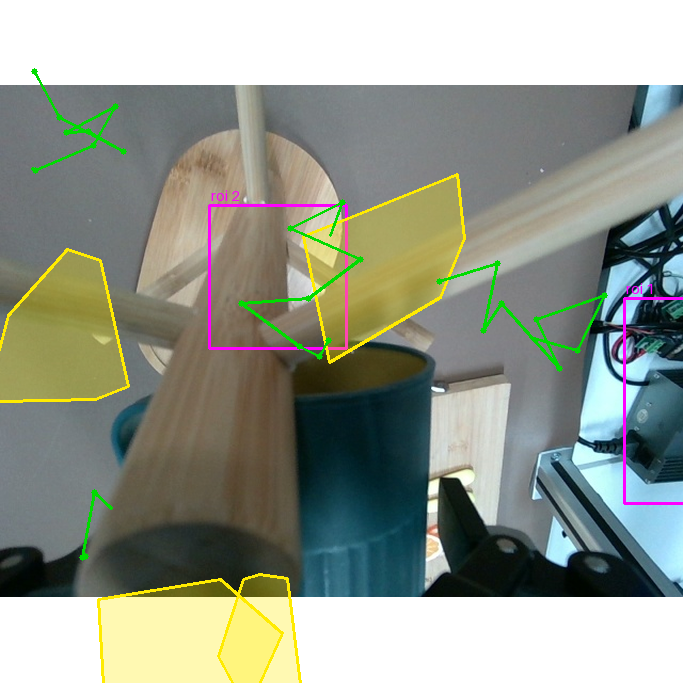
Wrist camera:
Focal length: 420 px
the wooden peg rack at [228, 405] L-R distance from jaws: 0.6 cm left.
